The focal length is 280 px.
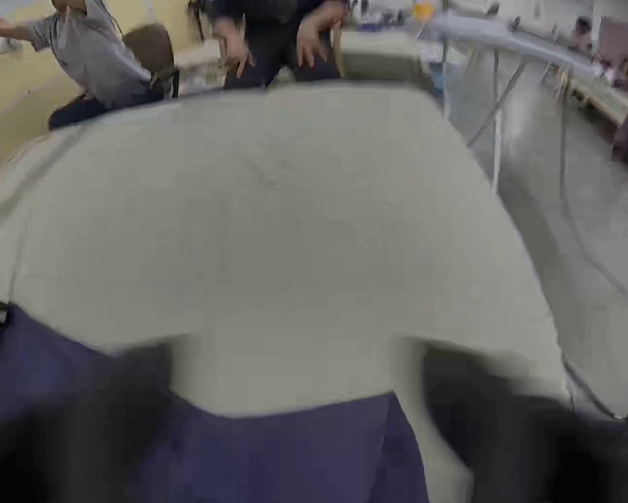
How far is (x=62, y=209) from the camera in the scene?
0.425 metres

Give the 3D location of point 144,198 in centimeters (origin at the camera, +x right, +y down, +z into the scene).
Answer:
(-29.8, -8.7, 41.9)

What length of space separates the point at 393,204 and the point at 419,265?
106 mm

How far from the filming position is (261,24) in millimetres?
899

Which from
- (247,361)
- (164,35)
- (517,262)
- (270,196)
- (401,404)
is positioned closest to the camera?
(401,404)

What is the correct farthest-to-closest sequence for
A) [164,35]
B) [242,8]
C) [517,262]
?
[164,35]
[242,8]
[517,262]

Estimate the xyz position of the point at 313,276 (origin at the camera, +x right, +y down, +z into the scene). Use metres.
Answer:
(0.000, 0.028, 0.304)

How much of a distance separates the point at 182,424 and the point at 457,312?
0.287 m

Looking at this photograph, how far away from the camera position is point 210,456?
0.188 metres

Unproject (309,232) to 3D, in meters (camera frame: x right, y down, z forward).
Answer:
(-0.006, -0.024, 0.347)

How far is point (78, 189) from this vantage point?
46.7cm

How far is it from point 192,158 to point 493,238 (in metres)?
0.537

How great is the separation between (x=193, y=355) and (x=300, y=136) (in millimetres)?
431

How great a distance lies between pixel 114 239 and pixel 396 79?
1.513 metres

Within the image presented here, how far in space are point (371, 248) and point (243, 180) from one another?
23.7 cm

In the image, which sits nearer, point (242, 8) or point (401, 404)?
point (401, 404)

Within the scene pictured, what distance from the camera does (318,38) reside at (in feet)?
2.733

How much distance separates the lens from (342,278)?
30.0 centimetres

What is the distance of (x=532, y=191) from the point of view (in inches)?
43.01

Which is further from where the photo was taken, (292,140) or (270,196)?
(292,140)

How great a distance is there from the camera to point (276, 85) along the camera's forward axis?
104.6 centimetres

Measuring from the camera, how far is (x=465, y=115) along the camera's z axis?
5.813ft
